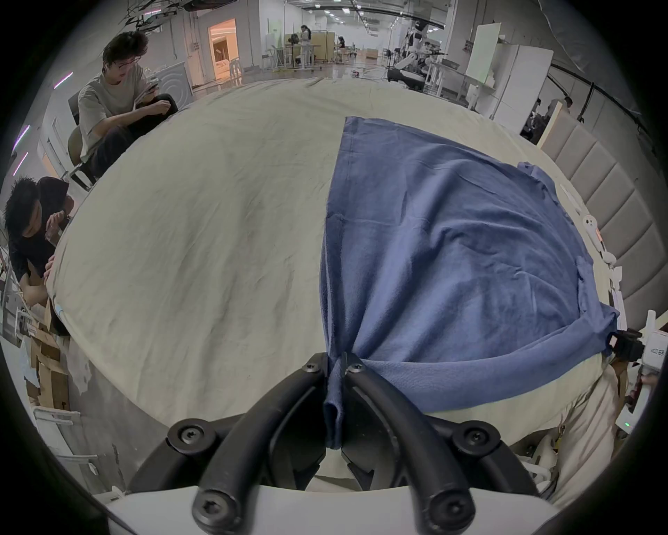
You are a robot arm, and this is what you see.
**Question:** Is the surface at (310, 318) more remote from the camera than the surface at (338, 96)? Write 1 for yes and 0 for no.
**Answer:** 0

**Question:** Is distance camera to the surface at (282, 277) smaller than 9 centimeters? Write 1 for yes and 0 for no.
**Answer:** 0

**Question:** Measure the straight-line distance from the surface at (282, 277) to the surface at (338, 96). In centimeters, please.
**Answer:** 57.4 centimeters

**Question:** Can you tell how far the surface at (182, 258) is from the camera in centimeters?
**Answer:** 16.5 centimeters

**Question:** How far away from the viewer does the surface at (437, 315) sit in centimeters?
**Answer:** 14.1 centimeters

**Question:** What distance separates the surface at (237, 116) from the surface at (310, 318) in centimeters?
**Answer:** 50.2 centimeters

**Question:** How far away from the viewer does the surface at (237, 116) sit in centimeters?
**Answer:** 34.9 centimeters

